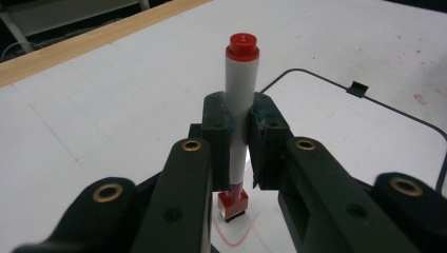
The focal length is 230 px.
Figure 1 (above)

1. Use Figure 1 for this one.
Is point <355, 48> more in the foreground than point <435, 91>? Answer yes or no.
no
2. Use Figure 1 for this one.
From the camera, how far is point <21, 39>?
116.7cm
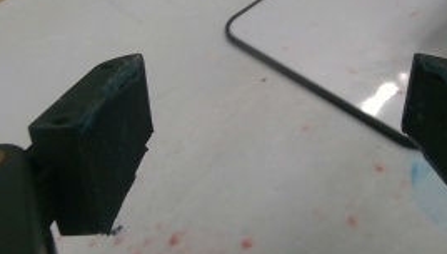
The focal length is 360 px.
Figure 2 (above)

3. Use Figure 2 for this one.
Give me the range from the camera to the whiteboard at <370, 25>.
21.4cm
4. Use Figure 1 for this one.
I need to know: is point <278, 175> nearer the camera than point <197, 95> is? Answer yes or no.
yes
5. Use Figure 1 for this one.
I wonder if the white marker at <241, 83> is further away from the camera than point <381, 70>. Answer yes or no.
no
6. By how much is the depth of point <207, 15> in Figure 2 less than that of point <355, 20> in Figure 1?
9.1cm
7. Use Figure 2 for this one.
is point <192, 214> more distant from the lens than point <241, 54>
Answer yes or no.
no
